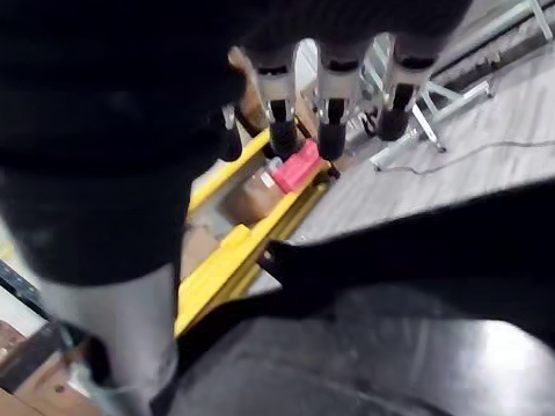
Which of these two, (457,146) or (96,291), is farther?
(457,146)

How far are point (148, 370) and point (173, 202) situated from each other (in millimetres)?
67

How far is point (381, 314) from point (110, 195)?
15.8 centimetres

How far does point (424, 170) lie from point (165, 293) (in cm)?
184.9

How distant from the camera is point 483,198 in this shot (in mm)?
178

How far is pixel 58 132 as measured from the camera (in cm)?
6.3

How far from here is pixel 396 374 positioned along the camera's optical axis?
16.4cm

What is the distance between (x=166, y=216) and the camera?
0.10 m

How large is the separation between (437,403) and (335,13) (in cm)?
15.0

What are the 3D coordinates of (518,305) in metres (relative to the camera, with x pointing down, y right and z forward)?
(0.043, 0.107, 0.158)

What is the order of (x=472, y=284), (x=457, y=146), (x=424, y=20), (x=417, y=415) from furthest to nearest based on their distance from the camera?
(x=457, y=146)
(x=472, y=284)
(x=417, y=415)
(x=424, y=20)

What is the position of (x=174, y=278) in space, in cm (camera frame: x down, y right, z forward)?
(2.4, -3.4, 11.9)

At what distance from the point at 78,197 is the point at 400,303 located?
6.59 inches

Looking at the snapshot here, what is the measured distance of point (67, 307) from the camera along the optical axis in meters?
0.11

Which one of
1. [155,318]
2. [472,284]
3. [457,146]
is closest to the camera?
[155,318]

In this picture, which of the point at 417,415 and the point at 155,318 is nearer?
the point at 155,318

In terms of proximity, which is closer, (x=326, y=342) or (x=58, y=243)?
(x=58, y=243)

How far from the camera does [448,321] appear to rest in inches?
6.87

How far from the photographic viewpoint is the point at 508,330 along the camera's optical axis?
15.5 centimetres

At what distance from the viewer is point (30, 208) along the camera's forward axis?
0.09m

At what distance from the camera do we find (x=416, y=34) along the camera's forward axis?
96 millimetres

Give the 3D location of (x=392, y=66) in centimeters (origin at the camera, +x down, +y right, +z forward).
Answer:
(-4.4, 3.6, 11.9)

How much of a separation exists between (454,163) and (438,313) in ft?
5.41
